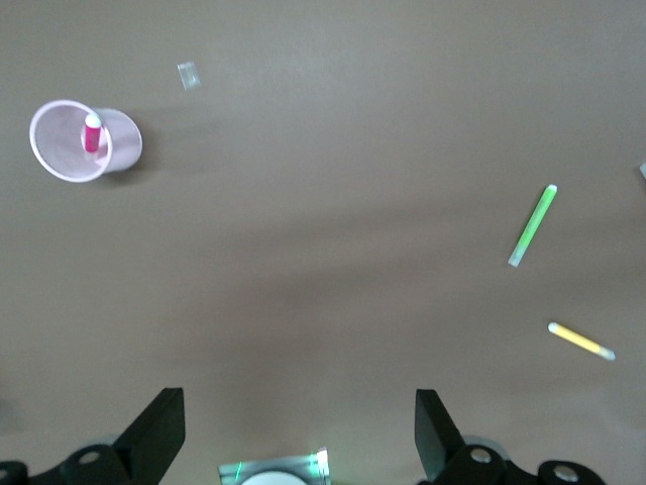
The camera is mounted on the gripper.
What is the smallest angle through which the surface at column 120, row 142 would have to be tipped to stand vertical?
about 1°
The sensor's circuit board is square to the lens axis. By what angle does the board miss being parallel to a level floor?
about 16°
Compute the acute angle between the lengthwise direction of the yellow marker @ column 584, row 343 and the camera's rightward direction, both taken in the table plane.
about 28°
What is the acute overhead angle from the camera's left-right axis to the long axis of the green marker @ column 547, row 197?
about 71°
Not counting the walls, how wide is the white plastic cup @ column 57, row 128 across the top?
about 8.4 cm
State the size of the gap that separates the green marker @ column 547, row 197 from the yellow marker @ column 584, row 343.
about 12.4 cm
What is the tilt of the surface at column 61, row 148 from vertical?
about 2°
